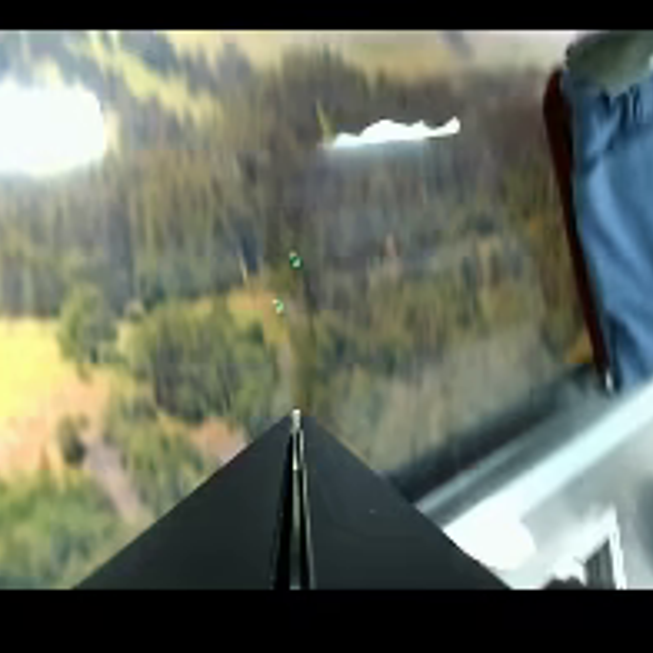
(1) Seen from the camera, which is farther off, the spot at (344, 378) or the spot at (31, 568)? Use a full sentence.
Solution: Between the spot at (344, 378) and the spot at (31, 568), the one lying at greater depth is the spot at (344, 378).
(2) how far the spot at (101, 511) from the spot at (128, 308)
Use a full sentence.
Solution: The distance separating the spot at (101, 511) and the spot at (128, 308) is roughly 0.131 m.
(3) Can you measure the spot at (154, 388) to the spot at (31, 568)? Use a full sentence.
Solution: The vector from the spot at (154, 388) to the spot at (31, 568) has a length of 0.134 m.
